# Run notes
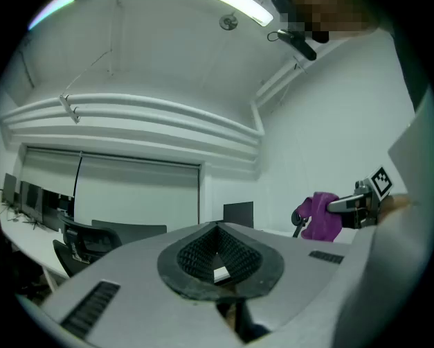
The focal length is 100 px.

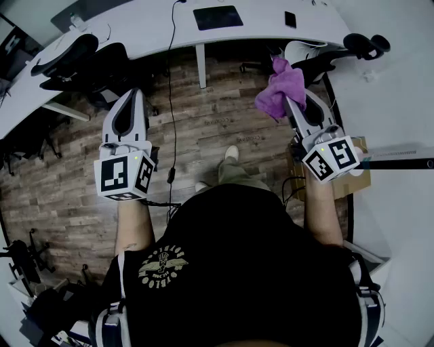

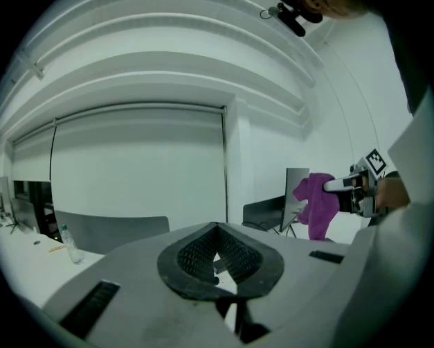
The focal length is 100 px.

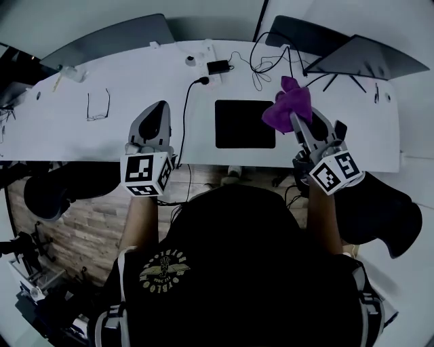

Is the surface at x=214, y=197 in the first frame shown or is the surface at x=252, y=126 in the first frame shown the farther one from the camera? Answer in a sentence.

Of the pair the surface at x=214, y=197 in the first frame shown and the surface at x=252, y=126 in the first frame shown, the one farther out is the surface at x=252, y=126 in the first frame shown.

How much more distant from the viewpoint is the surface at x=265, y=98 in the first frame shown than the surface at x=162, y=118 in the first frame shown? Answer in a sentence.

The extra depth of the surface at x=265, y=98 in the first frame shown over the surface at x=162, y=118 in the first frame shown is 0.63 meters.

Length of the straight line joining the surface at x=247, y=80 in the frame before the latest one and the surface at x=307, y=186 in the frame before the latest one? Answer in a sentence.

Measured in 3D, the distance from the surface at x=247, y=80 in the frame before the latest one to the surface at x=307, y=186 in the frame before the latest one is 0.98 meters.

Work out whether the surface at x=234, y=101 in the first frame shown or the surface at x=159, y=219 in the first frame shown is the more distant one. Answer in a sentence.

Between the surface at x=234, y=101 in the first frame shown and the surface at x=159, y=219 in the first frame shown, the greater distance from the camera belongs to the surface at x=234, y=101 in the first frame shown.

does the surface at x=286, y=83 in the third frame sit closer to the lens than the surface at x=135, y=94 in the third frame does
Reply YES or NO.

NO

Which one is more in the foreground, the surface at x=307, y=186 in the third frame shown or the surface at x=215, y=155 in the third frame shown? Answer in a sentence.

Of the two, the surface at x=307, y=186 in the third frame shown and the surface at x=215, y=155 in the third frame shown, the one nearest the camera is the surface at x=307, y=186 in the third frame shown.

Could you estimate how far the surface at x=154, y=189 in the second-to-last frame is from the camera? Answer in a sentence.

The camera's distance to the surface at x=154, y=189 in the second-to-last frame comes out to 0.67 meters.

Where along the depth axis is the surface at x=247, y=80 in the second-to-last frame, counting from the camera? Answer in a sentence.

The distance between the lens and the surface at x=247, y=80 in the second-to-last frame is 0.71 meters.

